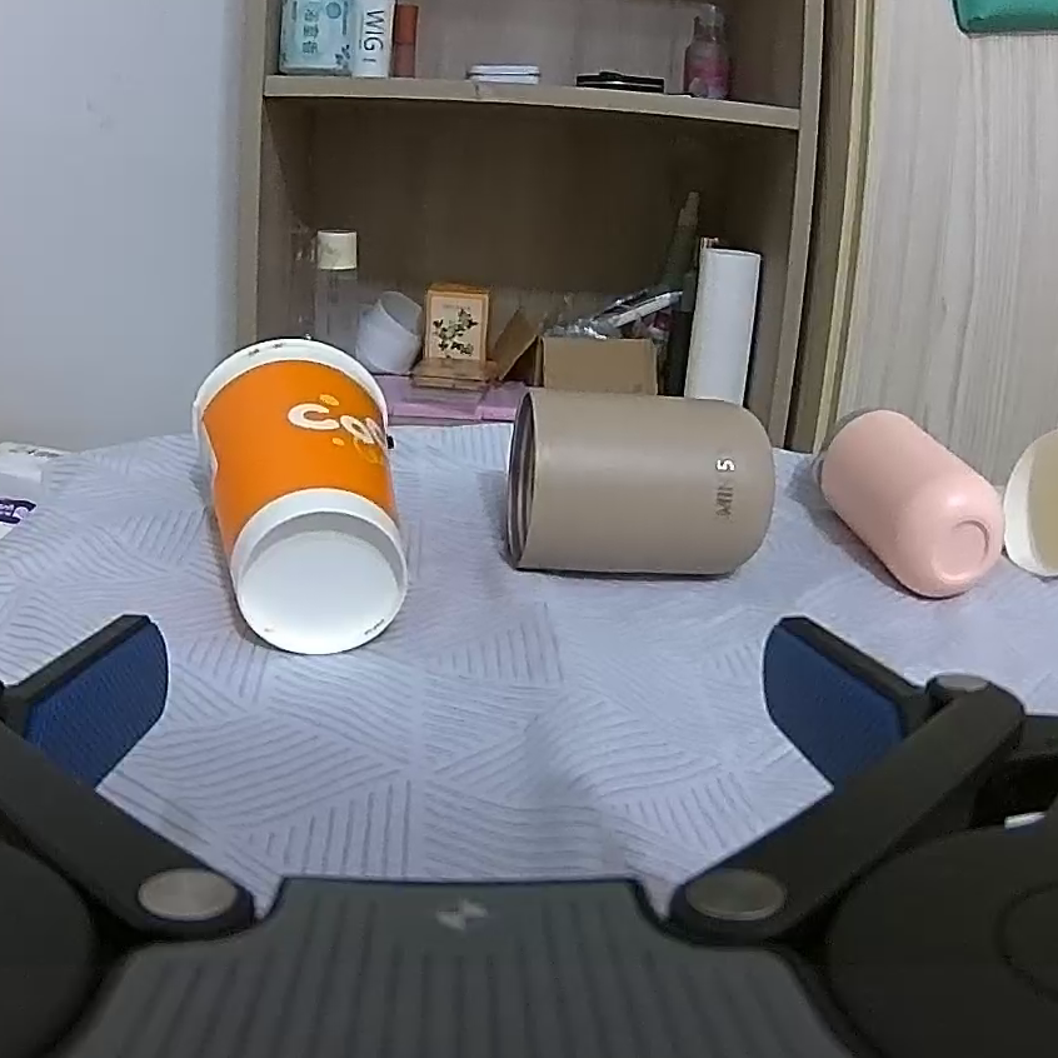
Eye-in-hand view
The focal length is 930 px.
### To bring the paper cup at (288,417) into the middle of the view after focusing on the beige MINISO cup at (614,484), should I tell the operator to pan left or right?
left

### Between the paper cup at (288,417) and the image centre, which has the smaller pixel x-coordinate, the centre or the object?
the object

